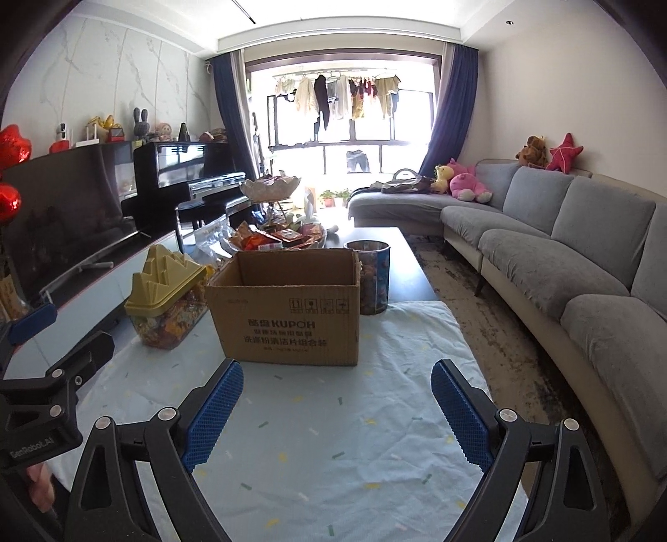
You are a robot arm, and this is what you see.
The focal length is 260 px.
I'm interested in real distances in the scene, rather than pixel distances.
[request] Based on this photo, what's the distance between the spot at <271, 74> and the spot at <472, 154>? A rough figure will do. Reply in plain English.
[reply] Around 9 feet.
[request] closest to cam between the spot at <434, 346> and the spot at <344, 86>? Reply in plain English.
[reply] It's the spot at <434, 346>.
[request] Tell me the distance from the camera to the spot at <412, 107>. A rough figure will do. Reply in plain English.
[reply] Depth: 10 feet.
